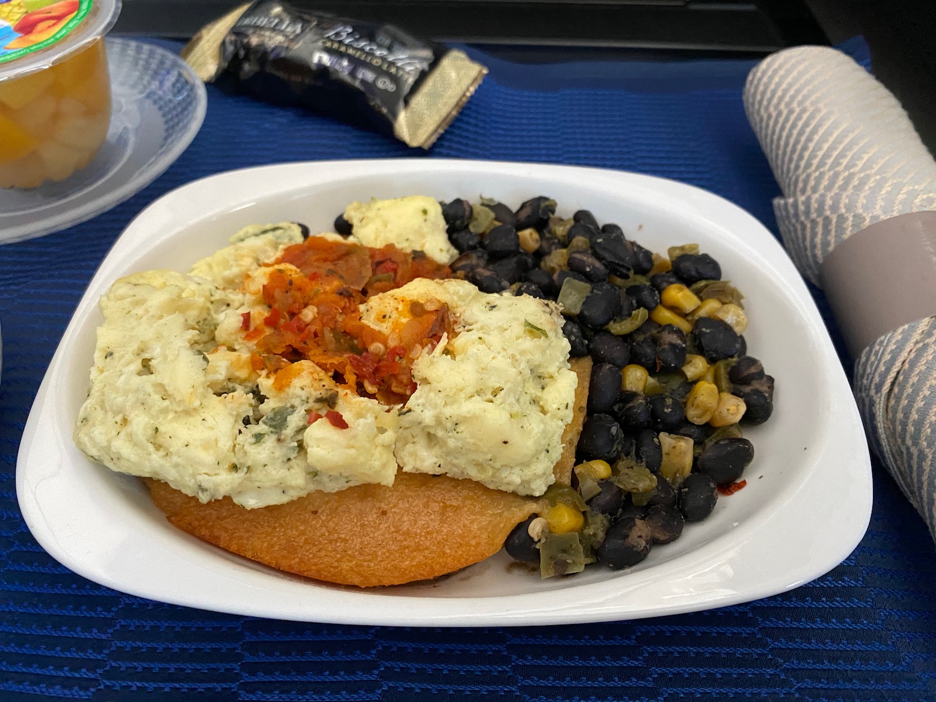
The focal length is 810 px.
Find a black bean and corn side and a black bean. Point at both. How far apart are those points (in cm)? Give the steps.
Black bean and corn side: pixel (636, 376), depth ≈ 21.0 cm
Black bean: pixel (625, 544), depth ≈ 18.0 cm
Offset across the image ≈ 3.7 cm
Depth offset = 21.0 - 18.0 = 3.0 cm
Distance = √(offset across the image² + depth offset²) = √(3.7² + 3.0²) = 4.8 cm
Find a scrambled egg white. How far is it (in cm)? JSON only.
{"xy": [262, 415], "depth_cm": 18.0}
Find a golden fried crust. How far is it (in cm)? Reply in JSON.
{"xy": [374, 523], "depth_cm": 18.1}
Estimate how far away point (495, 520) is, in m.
0.184
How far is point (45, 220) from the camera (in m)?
0.246
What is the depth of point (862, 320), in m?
0.229
